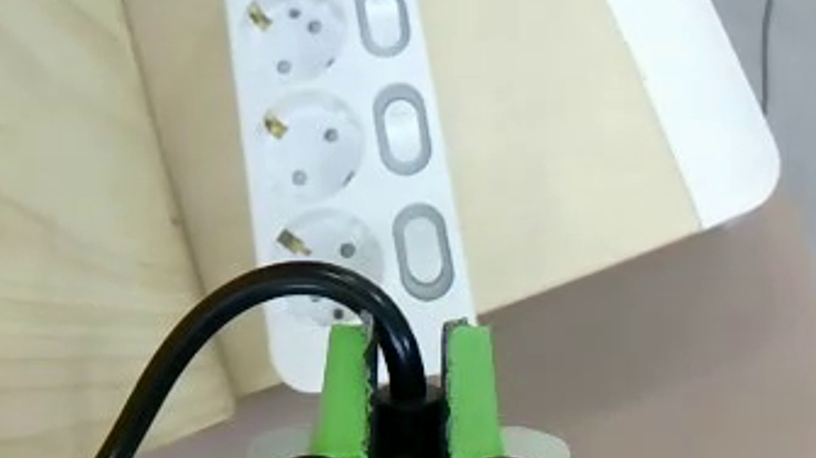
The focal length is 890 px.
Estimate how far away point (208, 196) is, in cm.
34.8
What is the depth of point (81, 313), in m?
0.21
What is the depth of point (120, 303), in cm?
24.3
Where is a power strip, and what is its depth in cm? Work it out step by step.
Pixel: (330, 84)
Edges: (243, 156), (440, 121)
Span in the image = √((440 - 243)² + (156 - 121)²) = 200 px
Actual span ≈ 7.1 cm
Depth = focal length × actual span / span in the image = 890 × 7.1 / 200 = 31.6 cm
